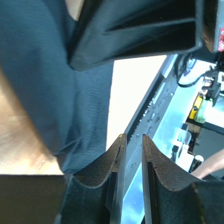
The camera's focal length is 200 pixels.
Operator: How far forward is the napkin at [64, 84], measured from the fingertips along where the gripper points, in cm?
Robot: 1.8
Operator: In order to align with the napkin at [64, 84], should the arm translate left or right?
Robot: left
